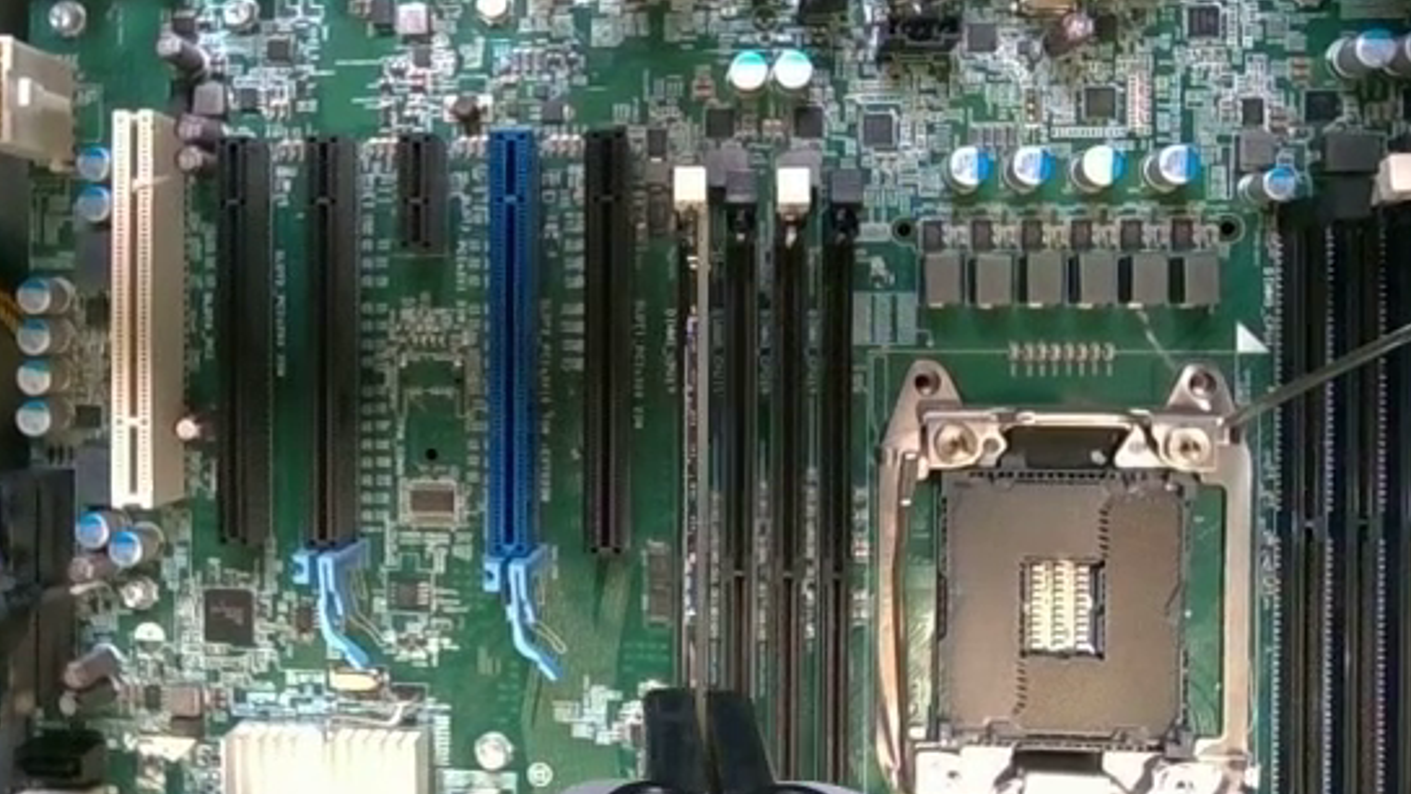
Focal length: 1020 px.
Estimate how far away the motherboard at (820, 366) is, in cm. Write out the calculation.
Physical span ≈ 27.9 cm
Edges: (21, 379), (1323, 359)
Span in pixels = √((1323 - 21)² + (379 - 359)²) = 1302 px
Distance = focal length · physical span / span in pixels = 1020 · 27.9 / 1302 = 21.9 cm
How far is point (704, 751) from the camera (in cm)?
11.9
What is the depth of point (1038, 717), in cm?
21.4
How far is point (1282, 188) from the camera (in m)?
0.203
